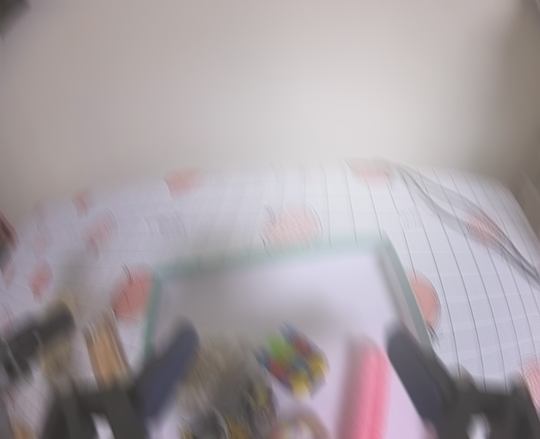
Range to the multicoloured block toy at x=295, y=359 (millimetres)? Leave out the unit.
140
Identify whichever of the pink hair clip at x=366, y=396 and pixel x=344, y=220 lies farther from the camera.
pixel x=344, y=220
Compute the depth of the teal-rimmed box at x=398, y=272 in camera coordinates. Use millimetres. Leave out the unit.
189
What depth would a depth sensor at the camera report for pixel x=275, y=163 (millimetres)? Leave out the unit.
417
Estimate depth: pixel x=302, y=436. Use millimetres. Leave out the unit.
126
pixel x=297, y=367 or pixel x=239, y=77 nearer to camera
pixel x=297, y=367
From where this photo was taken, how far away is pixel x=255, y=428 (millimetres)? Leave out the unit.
135
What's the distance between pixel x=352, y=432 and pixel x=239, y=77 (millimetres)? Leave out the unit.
430
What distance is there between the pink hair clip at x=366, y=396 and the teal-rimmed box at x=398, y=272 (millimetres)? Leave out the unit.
111
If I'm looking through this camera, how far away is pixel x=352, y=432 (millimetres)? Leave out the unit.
110
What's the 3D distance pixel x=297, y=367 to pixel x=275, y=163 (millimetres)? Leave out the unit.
340
